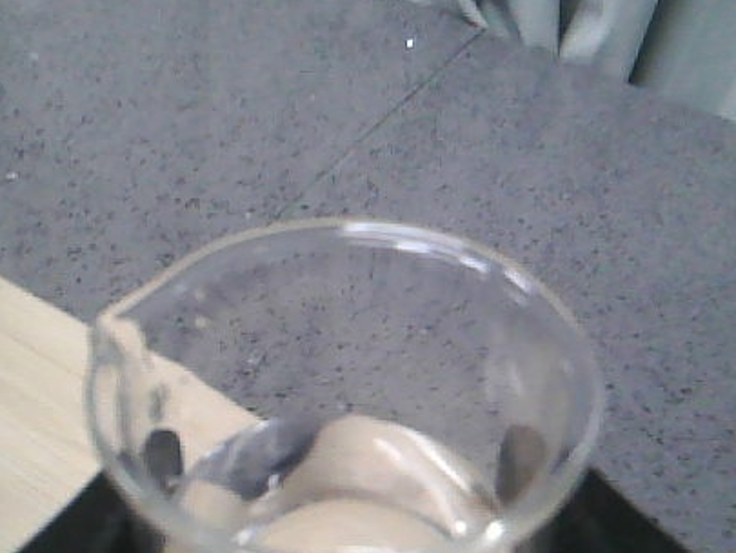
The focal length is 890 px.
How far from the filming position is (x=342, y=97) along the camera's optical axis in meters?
0.433

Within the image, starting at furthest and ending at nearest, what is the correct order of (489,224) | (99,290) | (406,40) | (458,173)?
(406,40), (458,173), (489,224), (99,290)

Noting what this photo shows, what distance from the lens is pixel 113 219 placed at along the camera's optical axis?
339mm

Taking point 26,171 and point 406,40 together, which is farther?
point 406,40

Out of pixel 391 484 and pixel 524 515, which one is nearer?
pixel 524 515

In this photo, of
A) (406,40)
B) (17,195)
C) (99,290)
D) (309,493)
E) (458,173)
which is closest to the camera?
(309,493)

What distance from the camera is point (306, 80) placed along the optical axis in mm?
437

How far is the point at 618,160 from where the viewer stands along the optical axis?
0.429 meters

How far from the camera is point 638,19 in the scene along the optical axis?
468 mm

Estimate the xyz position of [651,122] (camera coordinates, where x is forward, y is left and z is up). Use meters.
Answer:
(0.461, -0.146, 0.079)

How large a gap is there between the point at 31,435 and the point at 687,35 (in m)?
0.405

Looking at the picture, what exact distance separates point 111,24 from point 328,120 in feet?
0.423

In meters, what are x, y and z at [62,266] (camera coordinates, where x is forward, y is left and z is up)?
(0.315, 0.109, 0.004)

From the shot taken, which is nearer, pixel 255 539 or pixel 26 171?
pixel 255 539

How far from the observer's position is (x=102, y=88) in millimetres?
404

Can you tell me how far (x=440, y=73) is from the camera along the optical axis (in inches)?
18.35

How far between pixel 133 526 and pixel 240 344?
0.021m

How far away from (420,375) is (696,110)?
0.424 m

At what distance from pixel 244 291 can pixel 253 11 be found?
1.360ft

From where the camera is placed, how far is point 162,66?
42.6cm

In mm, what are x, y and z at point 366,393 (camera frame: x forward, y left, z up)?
(106, 0, -14)

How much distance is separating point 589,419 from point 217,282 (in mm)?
42

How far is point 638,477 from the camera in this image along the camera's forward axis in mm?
289
